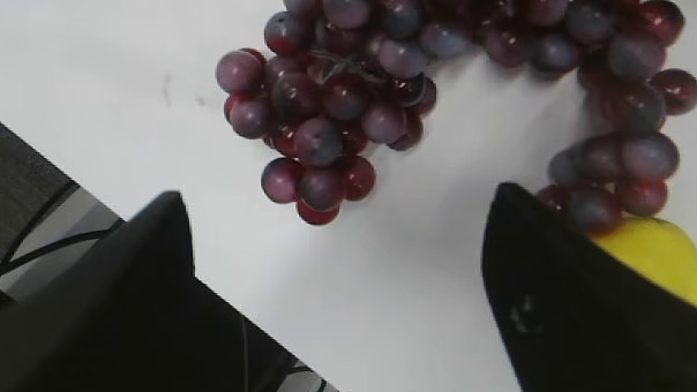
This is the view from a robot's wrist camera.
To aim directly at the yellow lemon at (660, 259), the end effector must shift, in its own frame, down.
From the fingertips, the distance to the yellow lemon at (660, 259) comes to 13cm.
